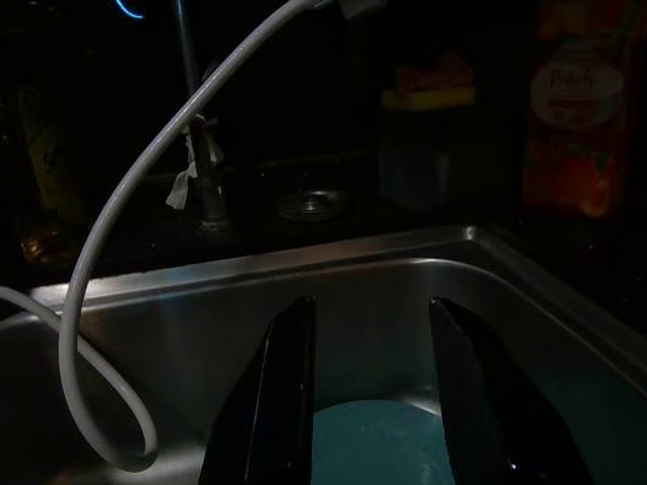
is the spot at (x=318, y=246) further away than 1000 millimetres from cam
Nope
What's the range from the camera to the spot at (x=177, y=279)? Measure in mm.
About 457 millimetres
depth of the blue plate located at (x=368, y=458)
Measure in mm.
About 471 millimetres
